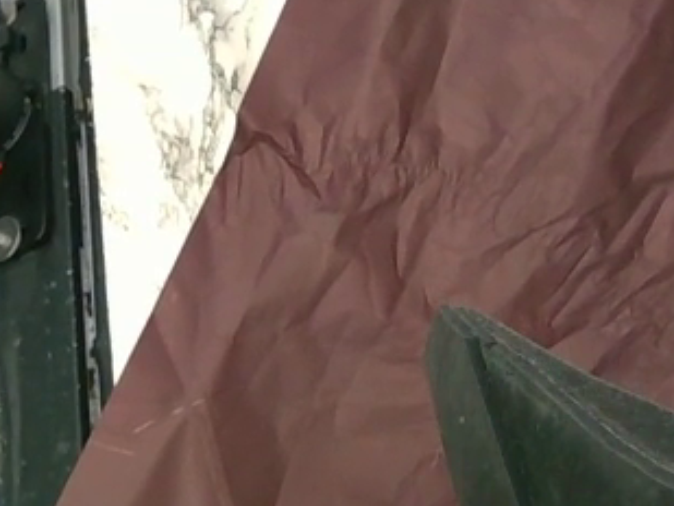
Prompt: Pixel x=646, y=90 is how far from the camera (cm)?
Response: approx. 37 centimetres

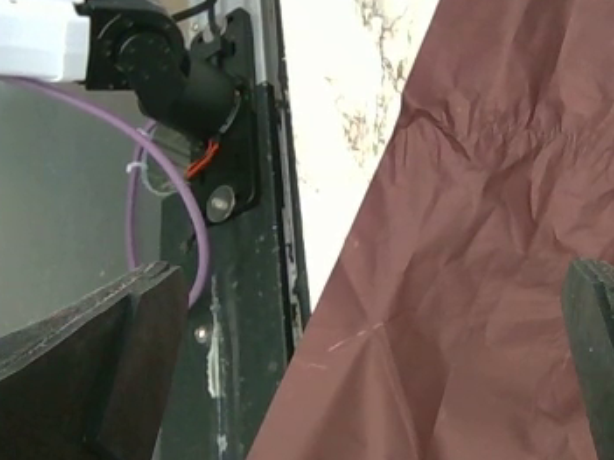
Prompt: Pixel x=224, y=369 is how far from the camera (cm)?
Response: approx. 50 centimetres

